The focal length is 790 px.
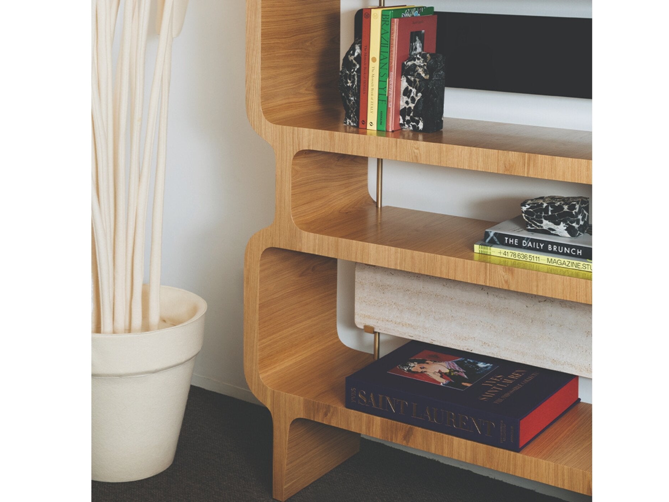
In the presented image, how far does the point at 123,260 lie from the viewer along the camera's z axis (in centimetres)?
173

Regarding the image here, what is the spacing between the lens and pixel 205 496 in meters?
1.79

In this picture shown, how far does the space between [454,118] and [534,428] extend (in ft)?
2.25

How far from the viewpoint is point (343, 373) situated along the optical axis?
1813 mm

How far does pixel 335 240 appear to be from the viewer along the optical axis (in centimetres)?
157

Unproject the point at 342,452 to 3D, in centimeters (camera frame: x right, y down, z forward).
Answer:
(2, 49, 193)

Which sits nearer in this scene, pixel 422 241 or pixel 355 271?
pixel 422 241

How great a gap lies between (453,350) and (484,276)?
0.43 m

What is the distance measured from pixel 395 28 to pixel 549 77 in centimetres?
33

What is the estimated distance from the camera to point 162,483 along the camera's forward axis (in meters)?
1.84

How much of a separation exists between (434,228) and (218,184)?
2.55 ft

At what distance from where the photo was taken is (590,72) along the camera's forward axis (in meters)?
1.54

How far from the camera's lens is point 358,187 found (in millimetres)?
1860

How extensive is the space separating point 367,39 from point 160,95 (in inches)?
21.9

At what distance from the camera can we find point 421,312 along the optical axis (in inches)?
69.9

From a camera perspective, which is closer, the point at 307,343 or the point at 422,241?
the point at 422,241

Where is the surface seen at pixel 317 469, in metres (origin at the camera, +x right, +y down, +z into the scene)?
(-0.04, 0.51, 1.85)

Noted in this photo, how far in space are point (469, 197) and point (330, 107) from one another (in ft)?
1.23

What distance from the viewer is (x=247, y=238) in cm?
218

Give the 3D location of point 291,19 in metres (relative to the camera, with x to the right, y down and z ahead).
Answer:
(-0.09, -0.49, 1.67)
